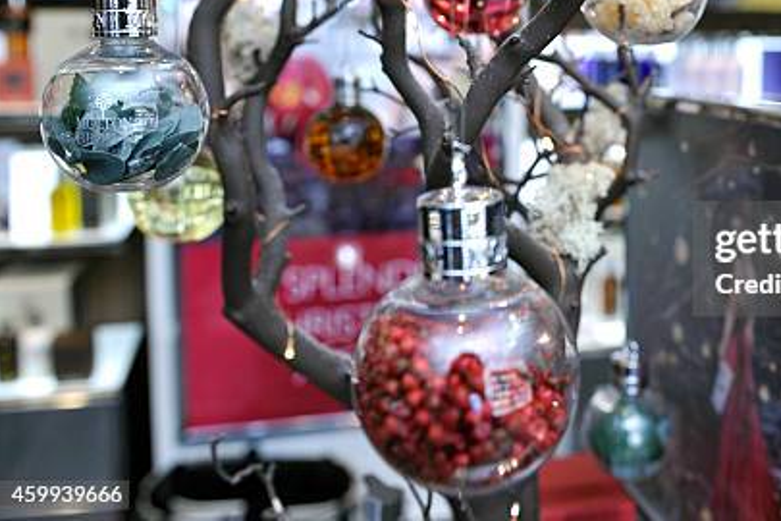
- Any idea how wide the silver ornament cap at column 463, row 228 is? Give it in centimetres. Number only.
= 3.3
- The glass ornament filled with red berry at column 465, row 357 width? Give it in centimetres. Number only.
= 8.1
- Okay, the glass ornament filled with red berry at column 465, row 357 versus the pink sign at column 307, row 301: which one's closer to the camera?
= glass ornament filled with red berry
- Does the pink sign at column 307, row 301 fit in 37 centimeters of space side to side? Reply YES or NO.
= YES
